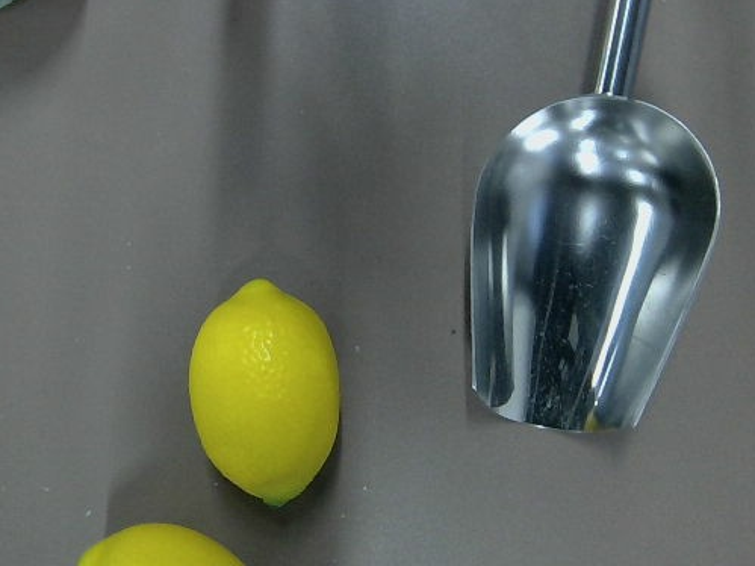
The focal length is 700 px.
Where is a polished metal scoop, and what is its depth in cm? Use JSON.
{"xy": [589, 265], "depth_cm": 30.3}
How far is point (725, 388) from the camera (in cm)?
31.2
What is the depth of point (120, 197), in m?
0.362
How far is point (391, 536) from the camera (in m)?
0.322
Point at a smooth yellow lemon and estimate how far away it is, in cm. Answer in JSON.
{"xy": [265, 392], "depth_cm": 27.5}
